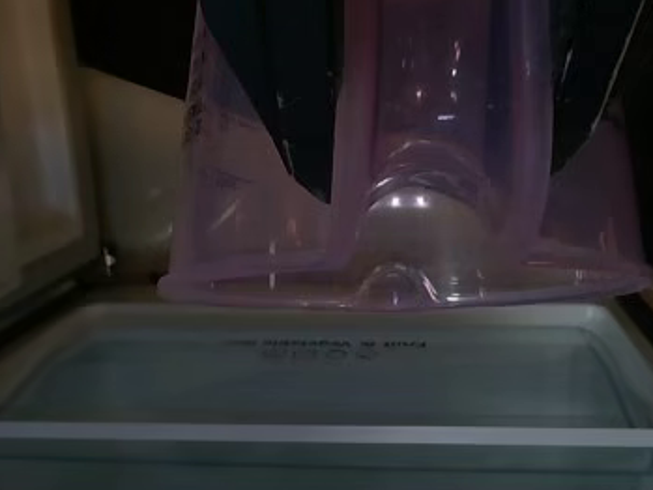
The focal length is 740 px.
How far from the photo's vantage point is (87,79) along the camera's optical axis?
693 millimetres

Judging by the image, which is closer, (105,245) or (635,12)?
(635,12)

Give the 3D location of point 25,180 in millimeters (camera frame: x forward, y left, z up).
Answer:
(623, 250, 53)

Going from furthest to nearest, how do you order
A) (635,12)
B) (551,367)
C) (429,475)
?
(551,367)
(429,475)
(635,12)

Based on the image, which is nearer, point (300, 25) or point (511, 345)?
point (300, 25)

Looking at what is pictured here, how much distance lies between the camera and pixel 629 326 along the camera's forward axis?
21.90 inches

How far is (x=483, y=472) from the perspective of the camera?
432mm

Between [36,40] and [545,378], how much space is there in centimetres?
49.9

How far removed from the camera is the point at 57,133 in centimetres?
64.5

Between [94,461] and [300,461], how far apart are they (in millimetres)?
133

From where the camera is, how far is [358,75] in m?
0.09

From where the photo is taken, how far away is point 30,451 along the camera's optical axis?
46.6cm

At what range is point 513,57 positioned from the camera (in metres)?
0.09

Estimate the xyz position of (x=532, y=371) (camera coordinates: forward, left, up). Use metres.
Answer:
(0.569, -0.162, -0.100)

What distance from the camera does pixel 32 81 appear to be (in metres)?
0.64

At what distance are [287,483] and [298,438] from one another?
0.139 ft

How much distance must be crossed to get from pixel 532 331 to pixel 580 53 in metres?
0.56

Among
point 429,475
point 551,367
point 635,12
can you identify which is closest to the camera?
point 635,12

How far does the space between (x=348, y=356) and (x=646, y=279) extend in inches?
19.10

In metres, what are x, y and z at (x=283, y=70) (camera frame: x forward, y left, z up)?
(0.076, 0.004, 0.018)

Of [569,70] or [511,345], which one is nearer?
[569,70]

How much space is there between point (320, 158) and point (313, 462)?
38.0 centimetres

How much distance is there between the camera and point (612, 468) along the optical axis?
415 mm
